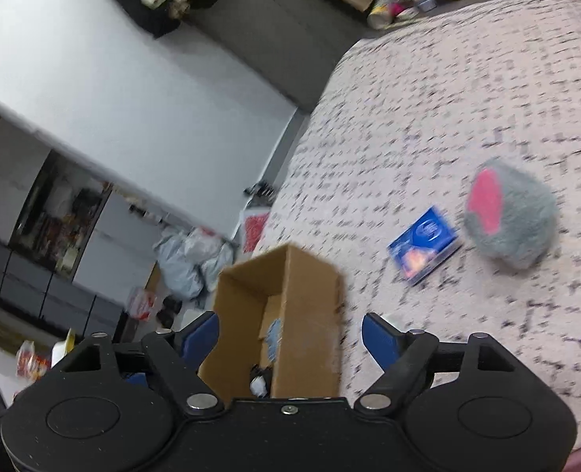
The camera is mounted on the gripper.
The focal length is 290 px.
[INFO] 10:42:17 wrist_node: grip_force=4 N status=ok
What's the camera's distance to the point at (420, 360)? Report lengths in cm.
approx. 7.2 centimetres
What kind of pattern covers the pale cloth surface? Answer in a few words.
small purple floral print
Looking at this photo, what's the depth of the spot at pixel (419, 115)? Report lengths in cm.
approx. 38.0 centimetres
Which is nearer in depth, the blue packet at pixel (423, 245) or the point at (278, 40)?
the blue packet at pixel (423, 245)
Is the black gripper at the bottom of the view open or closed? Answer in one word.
open
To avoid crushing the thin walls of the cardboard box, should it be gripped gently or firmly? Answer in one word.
gently
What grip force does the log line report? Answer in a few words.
4 N
